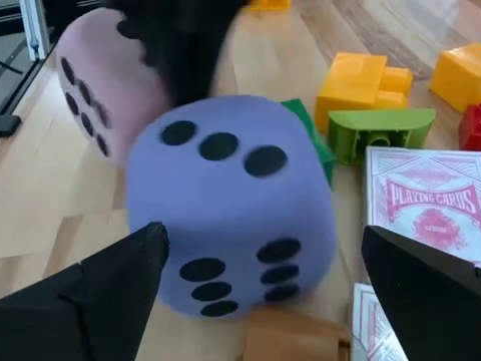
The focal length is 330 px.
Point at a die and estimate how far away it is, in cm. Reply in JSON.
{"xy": [226, 178], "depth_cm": 11.8}
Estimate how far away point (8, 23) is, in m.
0.476
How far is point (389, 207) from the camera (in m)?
0.173
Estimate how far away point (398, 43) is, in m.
0.315
